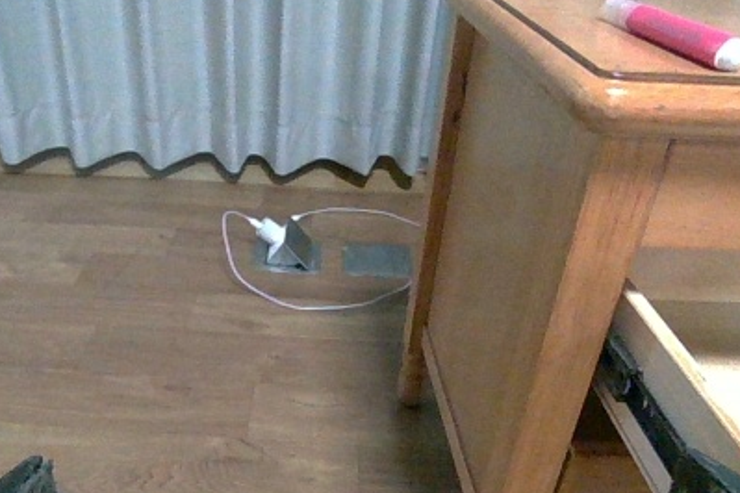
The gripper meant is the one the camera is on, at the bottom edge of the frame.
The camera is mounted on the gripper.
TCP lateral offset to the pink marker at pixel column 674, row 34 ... Right by 20.1 centimeters.
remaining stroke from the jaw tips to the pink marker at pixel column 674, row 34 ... 34.7 centimeters.
